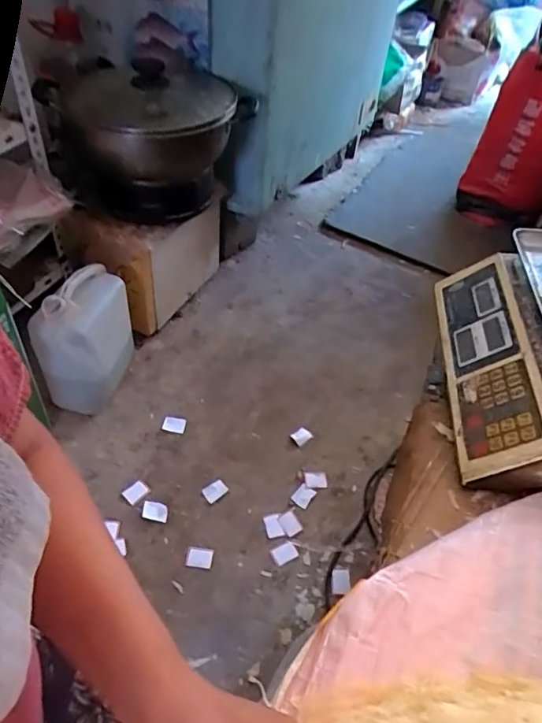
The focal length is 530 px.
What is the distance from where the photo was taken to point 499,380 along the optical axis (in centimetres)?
57.8

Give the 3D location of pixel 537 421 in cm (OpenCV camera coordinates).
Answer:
(25.9, 5.8, 51.3)

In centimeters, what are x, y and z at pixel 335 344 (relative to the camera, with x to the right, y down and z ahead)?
(15.9, -4.2, 129.8)

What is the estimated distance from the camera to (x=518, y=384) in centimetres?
56.0

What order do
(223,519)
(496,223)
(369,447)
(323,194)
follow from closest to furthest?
1. (223,519)
2. (369,447)
3. (496,223)
4. (323,194)

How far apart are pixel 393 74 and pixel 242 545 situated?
1833mm

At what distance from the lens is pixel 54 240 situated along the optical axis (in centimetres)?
113.6

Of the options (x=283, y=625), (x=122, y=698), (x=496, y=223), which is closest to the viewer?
(x=122, y=698)

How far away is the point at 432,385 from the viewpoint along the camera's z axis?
71.0 cm

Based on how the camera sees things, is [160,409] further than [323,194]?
No

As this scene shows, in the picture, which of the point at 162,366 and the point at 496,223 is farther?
the point at 496,223

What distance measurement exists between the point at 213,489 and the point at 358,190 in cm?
124.6

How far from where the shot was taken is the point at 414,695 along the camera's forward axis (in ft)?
1.16

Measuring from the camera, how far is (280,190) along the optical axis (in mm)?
1381

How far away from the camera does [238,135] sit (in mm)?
1174

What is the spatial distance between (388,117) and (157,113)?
148.8 centimetres

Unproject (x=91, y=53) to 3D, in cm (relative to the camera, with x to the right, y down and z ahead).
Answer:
(-43.0, -73.9, 127.1)

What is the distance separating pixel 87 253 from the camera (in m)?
1.15

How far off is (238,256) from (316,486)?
0.78 meters

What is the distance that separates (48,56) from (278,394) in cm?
91.4

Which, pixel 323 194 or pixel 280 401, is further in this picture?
pixel 323 194

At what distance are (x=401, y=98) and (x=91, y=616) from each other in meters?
2.26

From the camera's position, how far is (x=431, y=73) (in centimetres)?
246.6
